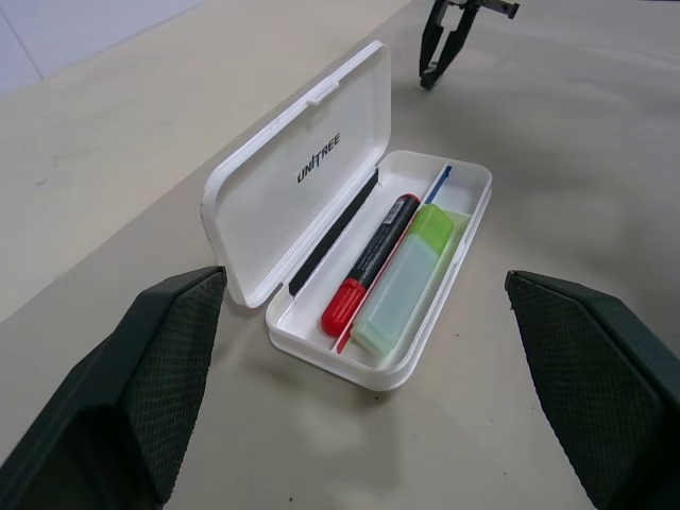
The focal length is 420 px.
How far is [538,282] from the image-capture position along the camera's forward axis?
92 millimetres

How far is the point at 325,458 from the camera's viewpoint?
18.9cm

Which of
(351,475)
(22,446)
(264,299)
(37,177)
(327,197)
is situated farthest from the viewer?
(37,177)

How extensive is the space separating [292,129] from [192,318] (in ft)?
0.520

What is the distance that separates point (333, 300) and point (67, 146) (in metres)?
0.360

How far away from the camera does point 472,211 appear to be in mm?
295

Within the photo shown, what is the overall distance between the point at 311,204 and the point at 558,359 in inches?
7.97

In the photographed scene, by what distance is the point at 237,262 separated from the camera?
20.6 centimetres

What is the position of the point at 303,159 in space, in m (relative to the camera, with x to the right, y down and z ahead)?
(-0.021, -0.056, 0.240)

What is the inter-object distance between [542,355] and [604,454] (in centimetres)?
2.3

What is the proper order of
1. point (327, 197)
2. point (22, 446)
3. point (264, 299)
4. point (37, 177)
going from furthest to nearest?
point (37, 177) > point (327, 197) > point (264, 299) > point (22, 446)

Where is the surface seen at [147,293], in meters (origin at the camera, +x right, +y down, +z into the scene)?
(-0.036, 0.007, 0.078)

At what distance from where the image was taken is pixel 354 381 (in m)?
0.213

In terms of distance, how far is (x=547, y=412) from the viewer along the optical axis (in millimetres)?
84

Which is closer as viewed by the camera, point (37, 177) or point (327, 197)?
point (327, 197)

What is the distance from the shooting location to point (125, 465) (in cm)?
6.2

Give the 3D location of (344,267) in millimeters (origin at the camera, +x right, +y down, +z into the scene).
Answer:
(4, 7, 273)

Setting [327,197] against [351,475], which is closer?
[351,475]

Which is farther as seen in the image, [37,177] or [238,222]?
[37,177]

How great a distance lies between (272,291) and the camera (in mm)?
240

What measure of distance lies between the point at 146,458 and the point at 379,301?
6.88 inches

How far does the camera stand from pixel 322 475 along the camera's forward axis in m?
0.183
